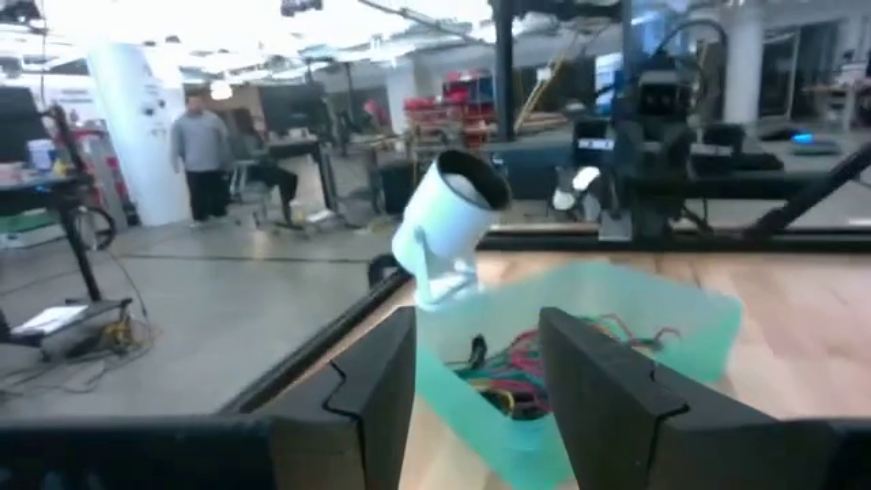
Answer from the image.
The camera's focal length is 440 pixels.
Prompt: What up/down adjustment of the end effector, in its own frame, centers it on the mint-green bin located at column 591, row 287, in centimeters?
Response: 15.1 cm down.

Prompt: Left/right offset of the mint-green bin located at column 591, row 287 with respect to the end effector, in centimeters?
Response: 15.6 cm right.

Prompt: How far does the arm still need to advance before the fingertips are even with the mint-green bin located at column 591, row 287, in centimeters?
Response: 34.8 cm.

